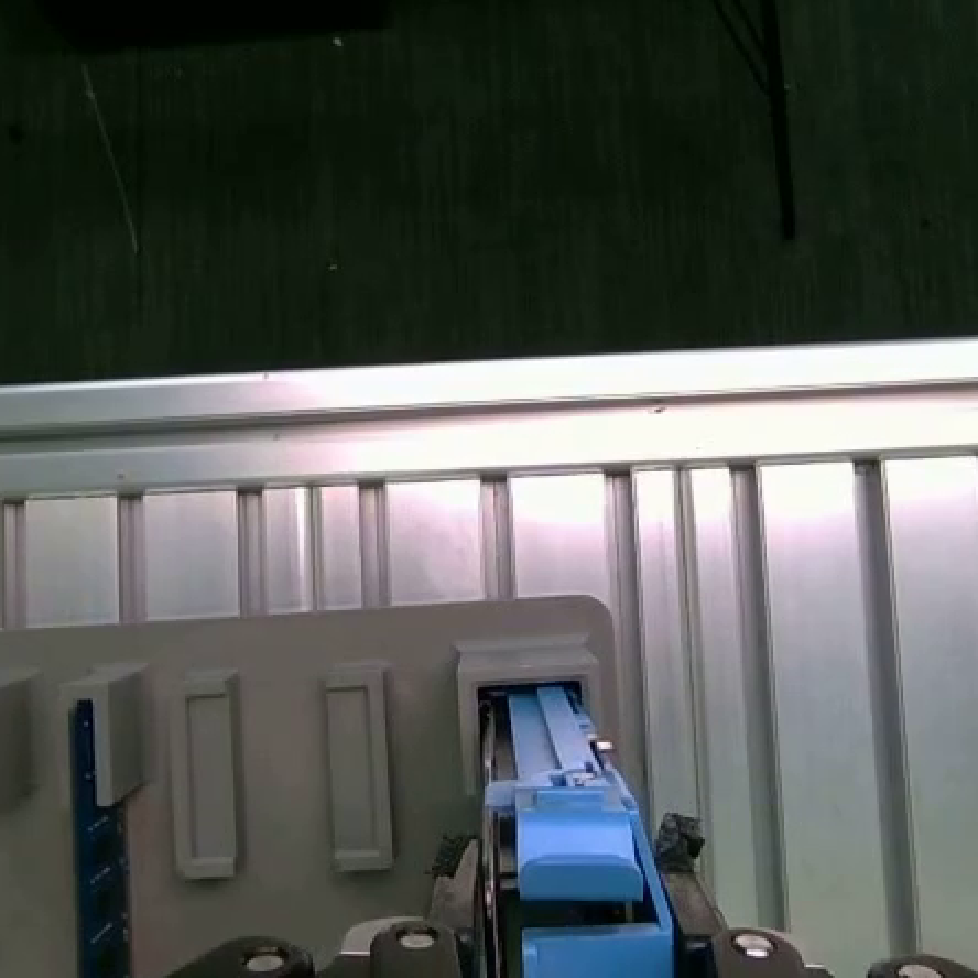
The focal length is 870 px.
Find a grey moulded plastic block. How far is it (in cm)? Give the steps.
Position in the image: (205, 721)
Opposite edges: (202, 671), (209, 878)
Size in the image = sqrt((209 - 202)**2 + (878 - 671)**2) = 207 px
True size ~ 6.0 cm
Depth = focal length * true size / size in the image = 870 * 6.0 / 207 = 25.2 cm
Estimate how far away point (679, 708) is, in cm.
27.3
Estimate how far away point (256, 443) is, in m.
0.279
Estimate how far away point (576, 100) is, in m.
1.090
